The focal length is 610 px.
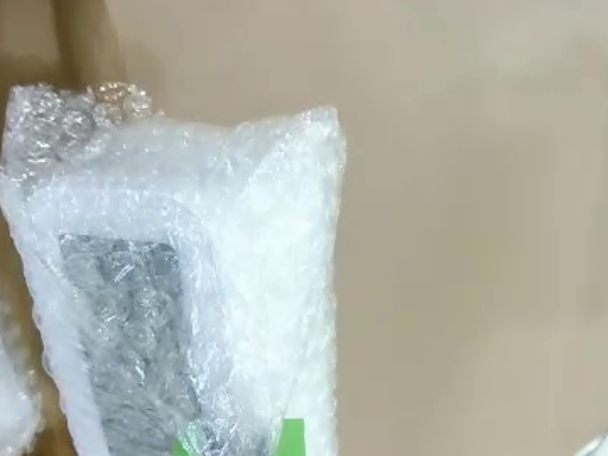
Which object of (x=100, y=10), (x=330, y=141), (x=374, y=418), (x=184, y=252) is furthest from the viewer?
(x=374, y=418)

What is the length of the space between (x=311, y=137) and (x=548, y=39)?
34.3cm

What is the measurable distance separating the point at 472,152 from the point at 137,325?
313 mm

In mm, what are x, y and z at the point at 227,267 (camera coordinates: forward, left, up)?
(125, 16, -8)

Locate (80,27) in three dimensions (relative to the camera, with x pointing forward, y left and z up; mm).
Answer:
(219, 84, 79)

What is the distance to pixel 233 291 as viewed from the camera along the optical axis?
0.13 meters

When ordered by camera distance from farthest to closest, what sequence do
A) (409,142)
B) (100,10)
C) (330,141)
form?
1. (409,142)
2. (100,10)
3. (330,141)

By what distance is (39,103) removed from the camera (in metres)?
0.16

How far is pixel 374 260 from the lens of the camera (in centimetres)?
37.7

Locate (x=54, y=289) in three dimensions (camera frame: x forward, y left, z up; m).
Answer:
(0.134, 0.058, -0.014)

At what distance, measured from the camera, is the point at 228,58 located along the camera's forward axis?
0.984 ft

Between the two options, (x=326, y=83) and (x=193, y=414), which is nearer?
(x=193, y=414)

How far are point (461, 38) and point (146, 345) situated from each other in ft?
1.02

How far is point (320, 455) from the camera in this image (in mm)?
152

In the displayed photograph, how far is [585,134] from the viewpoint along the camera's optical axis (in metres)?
0.46

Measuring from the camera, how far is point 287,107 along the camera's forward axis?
1.058ft

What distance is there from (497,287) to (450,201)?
9.0 centimetres

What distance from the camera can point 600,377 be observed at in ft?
1.88

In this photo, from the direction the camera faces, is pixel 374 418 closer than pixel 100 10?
No

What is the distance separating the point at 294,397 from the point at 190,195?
5.5 centimetres

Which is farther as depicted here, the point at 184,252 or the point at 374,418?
the point at 374,418

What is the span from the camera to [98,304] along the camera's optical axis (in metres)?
0.13

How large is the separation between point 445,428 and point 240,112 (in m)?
0.30
